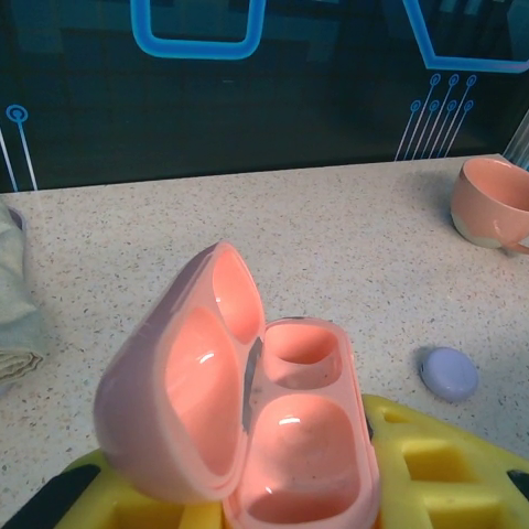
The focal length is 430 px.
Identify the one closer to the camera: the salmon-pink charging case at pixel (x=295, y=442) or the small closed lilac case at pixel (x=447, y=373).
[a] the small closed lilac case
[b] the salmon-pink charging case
[b] the salmon-pink charging case
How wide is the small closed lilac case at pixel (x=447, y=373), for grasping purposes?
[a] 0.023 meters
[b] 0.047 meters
[b] 0.047 meters
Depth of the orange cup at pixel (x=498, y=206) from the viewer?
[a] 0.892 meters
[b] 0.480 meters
[b] 0.480 meters
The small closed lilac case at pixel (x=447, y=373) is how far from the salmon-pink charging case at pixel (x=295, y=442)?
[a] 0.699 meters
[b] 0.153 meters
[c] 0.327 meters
[c] 0.327 meters
